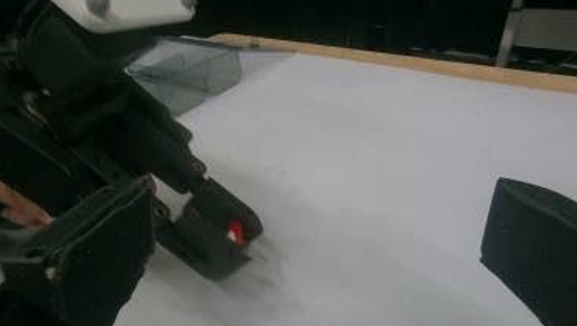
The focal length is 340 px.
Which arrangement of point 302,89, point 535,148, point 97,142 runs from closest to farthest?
point 97,142 → point 535,148 → point 302,89

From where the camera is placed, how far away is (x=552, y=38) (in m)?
1.180

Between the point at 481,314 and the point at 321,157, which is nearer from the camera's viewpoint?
the point at 481,314

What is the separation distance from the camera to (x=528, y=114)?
30.8 centimetres

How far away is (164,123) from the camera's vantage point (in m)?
0.181

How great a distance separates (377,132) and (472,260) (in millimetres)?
146

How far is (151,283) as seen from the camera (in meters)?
0.199

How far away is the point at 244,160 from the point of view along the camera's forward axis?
0.295 meters

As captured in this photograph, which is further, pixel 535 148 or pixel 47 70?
pixel 535 148

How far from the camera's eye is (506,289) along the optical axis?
17.3cm

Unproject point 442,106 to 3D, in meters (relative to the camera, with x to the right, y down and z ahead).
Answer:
(0.151, -0.056, 0.335)

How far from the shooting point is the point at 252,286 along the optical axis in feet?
0.626

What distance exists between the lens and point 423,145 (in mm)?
286

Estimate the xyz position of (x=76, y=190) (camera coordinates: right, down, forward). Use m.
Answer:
(-0.081, 0.010, 0.126)

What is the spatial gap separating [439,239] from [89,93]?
0.203m

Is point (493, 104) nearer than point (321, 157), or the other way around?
point (321, 157)

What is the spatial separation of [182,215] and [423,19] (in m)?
1.435

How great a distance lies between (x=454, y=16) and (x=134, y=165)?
4.851ft

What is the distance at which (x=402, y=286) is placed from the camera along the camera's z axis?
0.181 metres

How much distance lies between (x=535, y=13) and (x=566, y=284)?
4.698 ft

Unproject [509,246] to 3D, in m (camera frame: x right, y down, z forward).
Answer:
(0.054, 0.020, 0.083)

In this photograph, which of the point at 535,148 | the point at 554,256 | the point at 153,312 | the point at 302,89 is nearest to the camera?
the point at 554,256

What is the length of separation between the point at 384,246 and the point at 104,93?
0.173 meters
